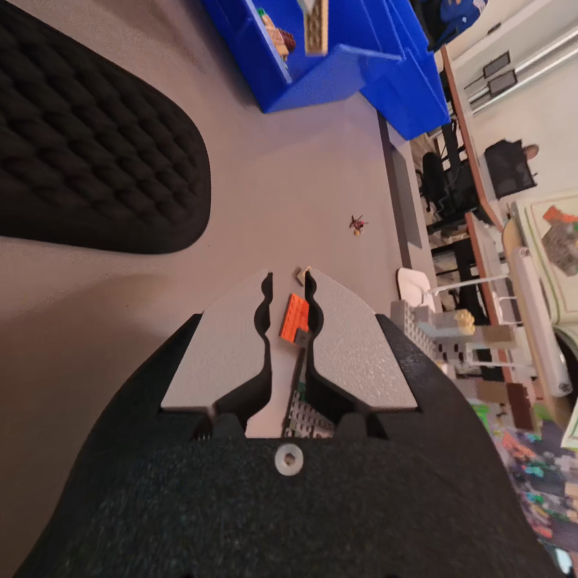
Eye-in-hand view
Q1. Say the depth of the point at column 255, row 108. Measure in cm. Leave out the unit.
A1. 27.5

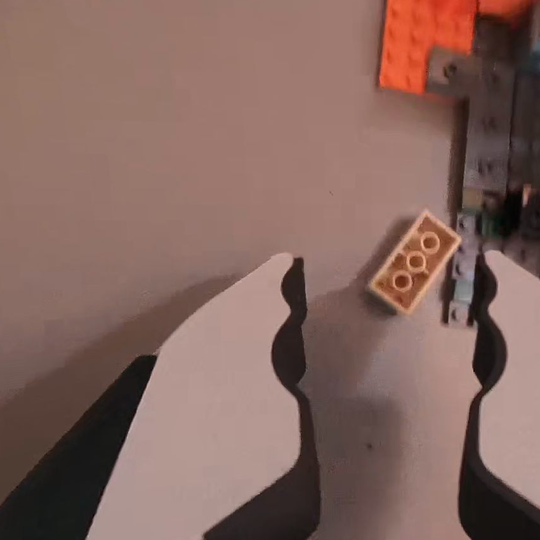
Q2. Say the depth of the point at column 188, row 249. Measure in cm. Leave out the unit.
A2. 17.4

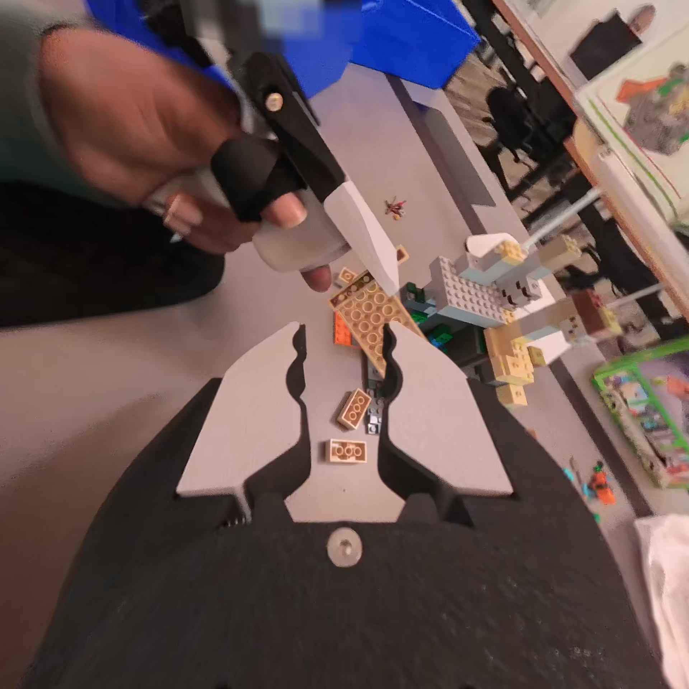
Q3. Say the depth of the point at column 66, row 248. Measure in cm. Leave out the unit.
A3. 18.4

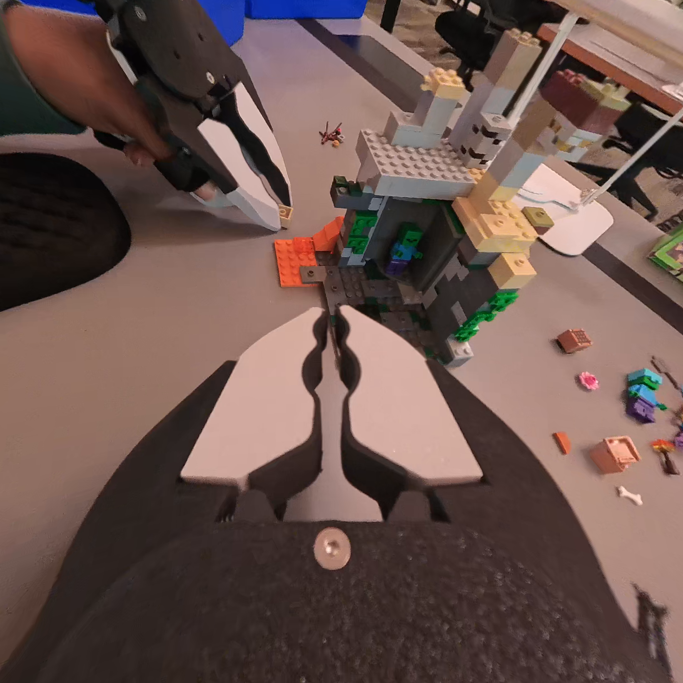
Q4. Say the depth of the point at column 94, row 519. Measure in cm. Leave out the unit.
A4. 5.6

